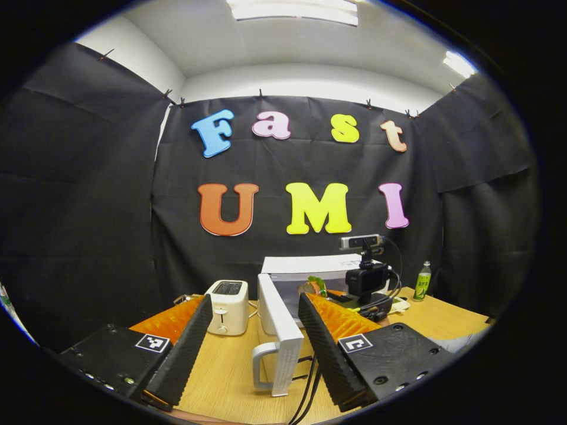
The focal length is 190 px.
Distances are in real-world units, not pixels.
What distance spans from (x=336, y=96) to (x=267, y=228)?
122.4 cm

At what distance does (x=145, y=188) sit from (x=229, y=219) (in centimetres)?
47.9

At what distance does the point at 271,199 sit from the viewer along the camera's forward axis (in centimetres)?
92.5

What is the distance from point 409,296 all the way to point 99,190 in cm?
148.4

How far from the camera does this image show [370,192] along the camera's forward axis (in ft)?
3.14

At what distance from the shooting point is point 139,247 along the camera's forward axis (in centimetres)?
69.1

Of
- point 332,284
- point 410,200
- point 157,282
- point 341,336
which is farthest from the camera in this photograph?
point 410,200

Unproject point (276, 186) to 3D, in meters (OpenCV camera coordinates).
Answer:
(-0.033, -0.146, 0.938)

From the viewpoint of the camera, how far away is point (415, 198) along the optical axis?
37.71 inches

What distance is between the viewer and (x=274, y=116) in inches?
39.07

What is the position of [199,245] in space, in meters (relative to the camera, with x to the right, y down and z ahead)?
(-0.404, 0.186, 0.842)

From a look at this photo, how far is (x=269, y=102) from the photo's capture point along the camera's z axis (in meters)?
1.00

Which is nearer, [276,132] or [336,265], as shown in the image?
[336,265]

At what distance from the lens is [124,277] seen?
575 millimetres

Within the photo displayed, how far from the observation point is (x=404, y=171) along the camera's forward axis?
3.199 ft

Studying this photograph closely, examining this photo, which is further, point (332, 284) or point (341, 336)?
point (332, 284)

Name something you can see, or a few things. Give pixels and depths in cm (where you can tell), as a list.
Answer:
- table (227, 378)
- toaster (227, 306): 43.2 cm

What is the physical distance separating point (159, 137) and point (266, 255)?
3.193 ft
